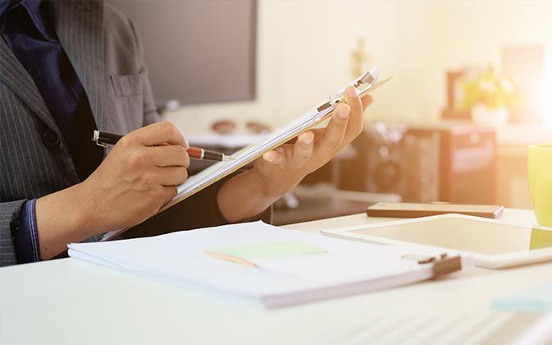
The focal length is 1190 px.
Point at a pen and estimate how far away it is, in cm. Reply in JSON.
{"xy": [192, 151], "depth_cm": 113.8}
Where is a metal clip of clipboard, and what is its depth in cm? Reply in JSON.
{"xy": [358, 85], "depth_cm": 110.0}
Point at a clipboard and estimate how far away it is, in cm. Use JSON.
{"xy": [267, 143], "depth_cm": 102.0}
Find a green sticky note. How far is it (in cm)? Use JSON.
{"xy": [266, 250], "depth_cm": 86.9}
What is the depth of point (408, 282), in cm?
83.0
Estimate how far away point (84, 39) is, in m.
1.37
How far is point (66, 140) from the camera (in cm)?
130.5
